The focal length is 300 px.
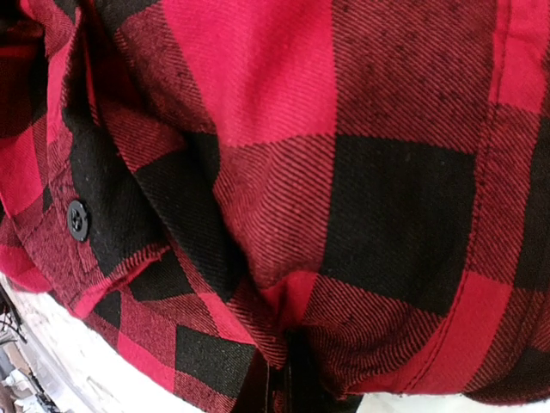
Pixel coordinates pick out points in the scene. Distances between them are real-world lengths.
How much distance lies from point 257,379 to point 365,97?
73mm

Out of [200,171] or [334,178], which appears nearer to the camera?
[334,178]

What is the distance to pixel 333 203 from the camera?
6.1 cm

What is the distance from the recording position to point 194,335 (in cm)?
9.9

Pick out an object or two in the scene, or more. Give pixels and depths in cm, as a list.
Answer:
- black button (77,220): 7.4 cm

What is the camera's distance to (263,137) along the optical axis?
6.3cm

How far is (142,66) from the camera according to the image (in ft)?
0.240

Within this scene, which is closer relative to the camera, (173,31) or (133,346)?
(173,31)

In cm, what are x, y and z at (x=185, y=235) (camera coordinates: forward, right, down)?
(7.4, -2.1, 0.8)

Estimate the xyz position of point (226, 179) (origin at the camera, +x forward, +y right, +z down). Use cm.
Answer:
(7.5, -1.1, -0.6)

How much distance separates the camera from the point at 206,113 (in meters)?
0.072

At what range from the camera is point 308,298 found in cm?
7.1

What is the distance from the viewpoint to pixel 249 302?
7.5cm

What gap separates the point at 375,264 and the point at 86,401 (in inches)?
18.20

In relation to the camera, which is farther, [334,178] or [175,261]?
[175,261]

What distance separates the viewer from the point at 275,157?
0.206 ft

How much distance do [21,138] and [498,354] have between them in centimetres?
18.2

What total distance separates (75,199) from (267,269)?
0.059 m
